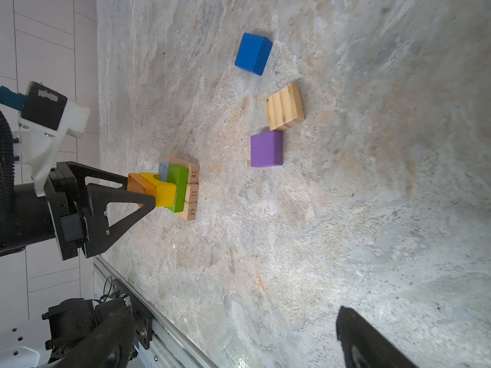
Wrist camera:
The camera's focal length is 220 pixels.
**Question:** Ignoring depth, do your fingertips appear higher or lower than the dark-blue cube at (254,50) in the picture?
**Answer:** lower

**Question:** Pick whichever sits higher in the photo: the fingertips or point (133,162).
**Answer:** point (133,162)

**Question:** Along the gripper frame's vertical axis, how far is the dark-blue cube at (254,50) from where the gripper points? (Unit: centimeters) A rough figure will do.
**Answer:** 11cm up

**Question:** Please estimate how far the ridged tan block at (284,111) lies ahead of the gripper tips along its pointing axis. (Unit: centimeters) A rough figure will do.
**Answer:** 15cm

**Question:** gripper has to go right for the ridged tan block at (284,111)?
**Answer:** yes

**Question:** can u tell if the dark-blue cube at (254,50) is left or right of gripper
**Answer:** right

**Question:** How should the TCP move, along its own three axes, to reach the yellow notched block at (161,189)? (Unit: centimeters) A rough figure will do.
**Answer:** 9cm left, then 3cm down, then 20cm forward

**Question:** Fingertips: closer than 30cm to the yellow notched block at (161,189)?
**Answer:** yes

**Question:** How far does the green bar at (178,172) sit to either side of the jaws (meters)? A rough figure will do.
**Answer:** 0.07m left

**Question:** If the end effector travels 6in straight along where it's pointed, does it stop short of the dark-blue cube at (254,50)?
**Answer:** yes

